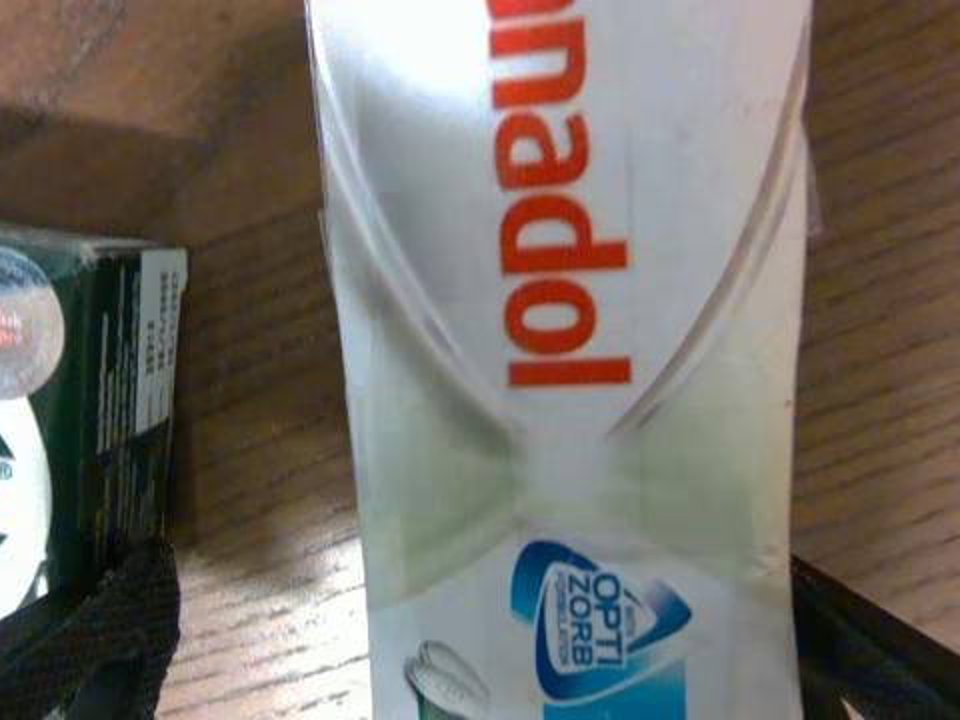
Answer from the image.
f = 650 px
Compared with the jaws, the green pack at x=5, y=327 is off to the left.
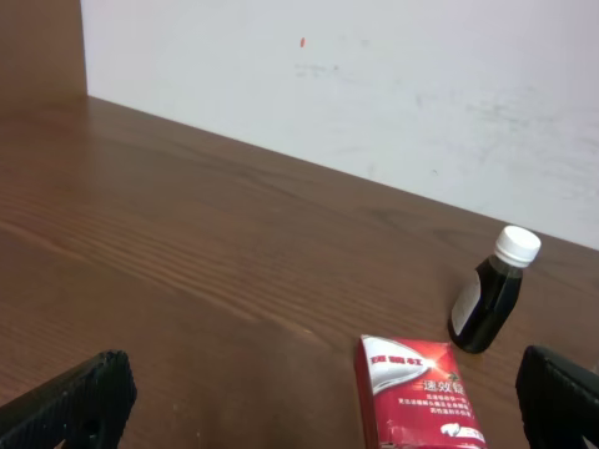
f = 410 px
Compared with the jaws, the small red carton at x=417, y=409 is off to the right.
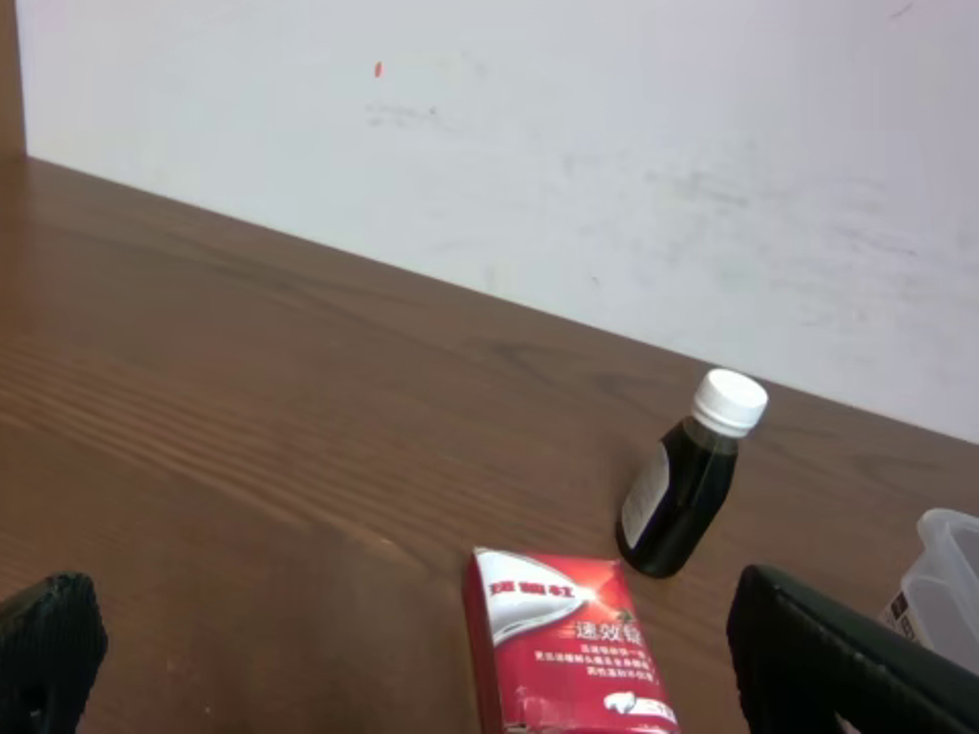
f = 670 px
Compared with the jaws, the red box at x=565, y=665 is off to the right.
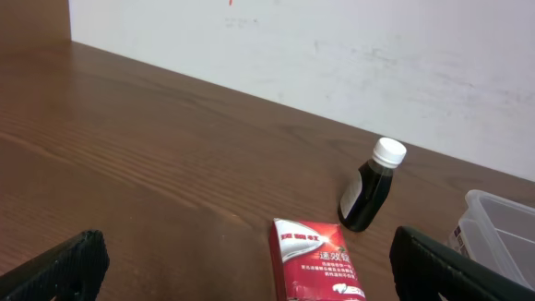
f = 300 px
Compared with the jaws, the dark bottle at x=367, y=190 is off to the right.
